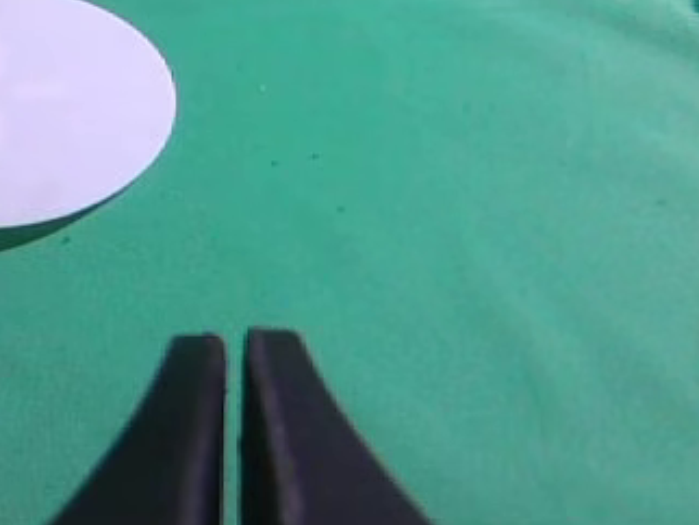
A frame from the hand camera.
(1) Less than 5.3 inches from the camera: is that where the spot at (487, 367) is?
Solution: No
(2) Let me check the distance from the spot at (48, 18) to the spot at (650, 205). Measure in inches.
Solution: 8.1 inches
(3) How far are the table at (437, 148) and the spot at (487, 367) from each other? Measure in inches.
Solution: 3.2 inches
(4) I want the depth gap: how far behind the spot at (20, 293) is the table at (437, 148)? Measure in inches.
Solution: 1.8 inches
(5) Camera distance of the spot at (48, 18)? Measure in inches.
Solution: 14.2 inches
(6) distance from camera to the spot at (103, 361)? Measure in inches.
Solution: 10.8 inches
